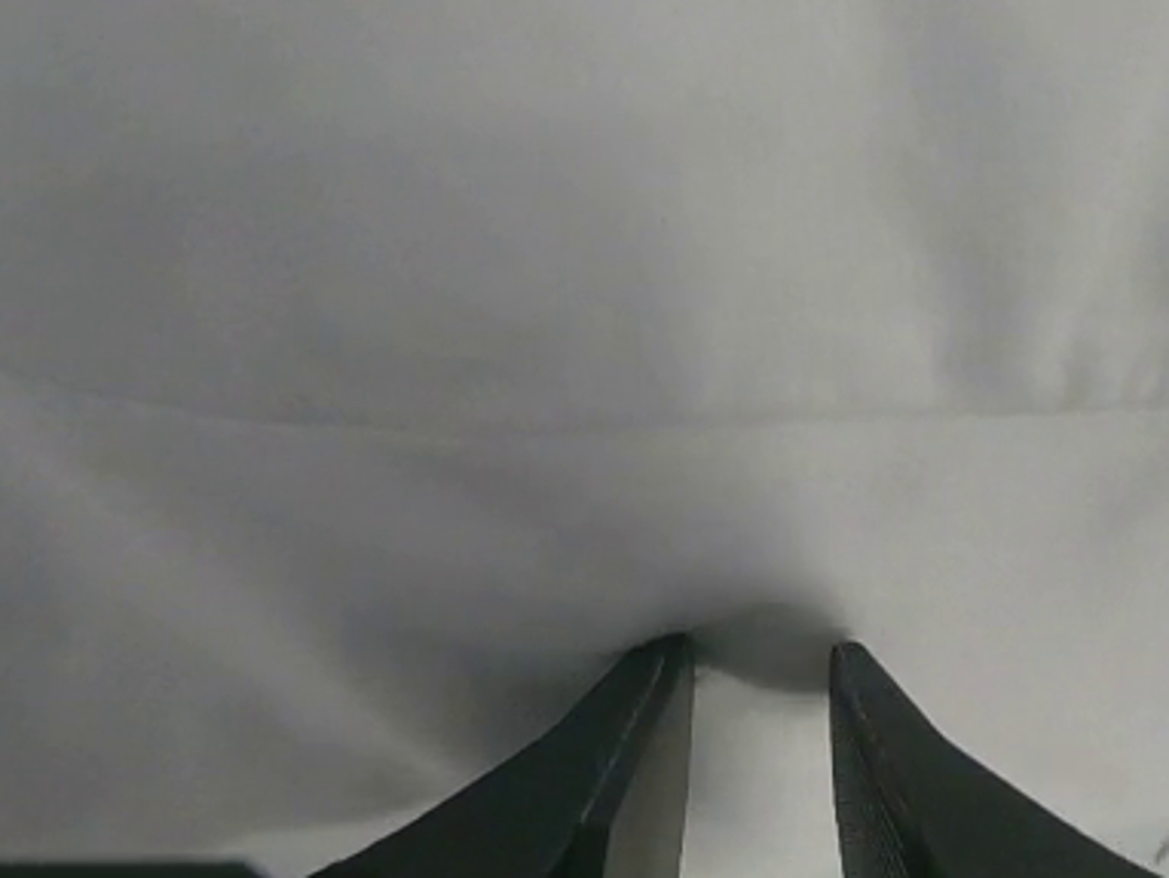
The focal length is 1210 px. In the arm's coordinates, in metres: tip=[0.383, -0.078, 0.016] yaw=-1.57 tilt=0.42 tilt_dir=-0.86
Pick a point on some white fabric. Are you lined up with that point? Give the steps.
White fabric: at (1106, 243)
Going straight down, the gripper lands at: (722, 607)
Gap right in the image ≈ 0.053 m
Gap up in the image ≈ 0.042 m
Image right, in the arm's axes = (cos(yaw), sin(yaw)) = (cos(-1.57), sin(-1.57)) = (0.001, -1.000)
Image up, in the arm's axes = (-sin(yaw), cos(yaw)) = (1.000, 0.001)
Move = gap right × image right + gap up × image up = 0.053 × (0.001, -1.000) + 0.042 × (1.000, 0.001) = (0.042, -0.053) m
New position = tip + move = (0.383, -0.078) + (0.042, -0.053) = (0.425, -0.131) m
Length of the move = √(0.042² + (-0.053)²) = 0.068 m
Lined up (within 0.02 m)? 0.068 ≥ 0.02, so no
